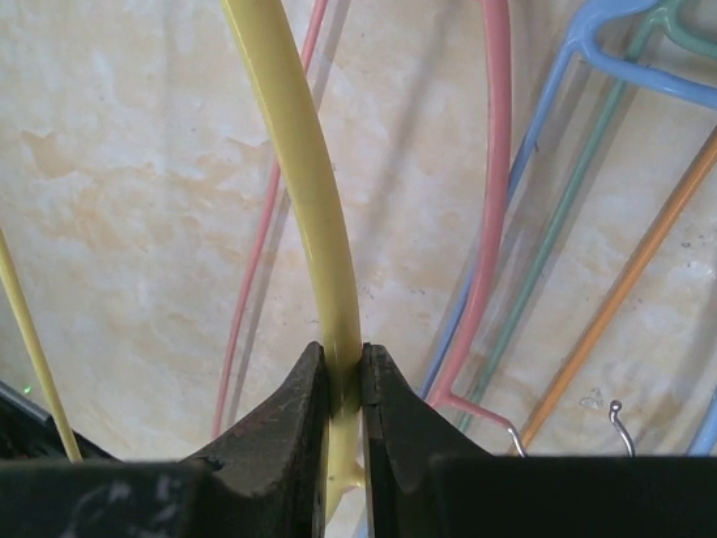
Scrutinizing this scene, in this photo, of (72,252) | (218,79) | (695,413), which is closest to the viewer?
(695,413)

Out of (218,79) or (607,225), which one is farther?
(218,79)

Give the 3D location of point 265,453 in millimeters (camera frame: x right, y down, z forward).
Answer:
(-13, 25, 77)

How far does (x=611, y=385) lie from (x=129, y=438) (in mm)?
351

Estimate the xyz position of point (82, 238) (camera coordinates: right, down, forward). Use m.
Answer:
(-0.171, -0.019, 0.353)

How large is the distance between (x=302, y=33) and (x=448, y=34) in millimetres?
63

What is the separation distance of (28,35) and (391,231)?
223 mm

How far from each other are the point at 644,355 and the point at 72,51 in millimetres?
310

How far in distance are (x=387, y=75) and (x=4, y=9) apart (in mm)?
221

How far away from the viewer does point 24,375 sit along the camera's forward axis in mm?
461

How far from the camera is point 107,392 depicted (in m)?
0.42

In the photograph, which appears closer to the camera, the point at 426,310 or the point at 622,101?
the point at 622,101

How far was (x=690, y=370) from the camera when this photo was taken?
22.4 cm

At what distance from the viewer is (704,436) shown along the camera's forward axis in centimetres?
22.3

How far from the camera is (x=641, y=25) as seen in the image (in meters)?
0.18

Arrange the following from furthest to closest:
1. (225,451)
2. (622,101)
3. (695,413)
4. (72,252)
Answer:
1. (72,252)
2. (695,413)
3. (622,101)
4. (225,451)

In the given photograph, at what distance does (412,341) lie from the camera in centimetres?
27.7

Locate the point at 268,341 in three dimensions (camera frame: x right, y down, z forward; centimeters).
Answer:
(-5.1, 4.1, 32.0)

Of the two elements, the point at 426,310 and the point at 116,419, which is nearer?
the point at 426,310

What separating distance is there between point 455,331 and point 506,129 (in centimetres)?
9.9

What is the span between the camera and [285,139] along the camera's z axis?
0.10 meters

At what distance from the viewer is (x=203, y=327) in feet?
1.11

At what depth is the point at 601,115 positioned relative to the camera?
0.653 feet
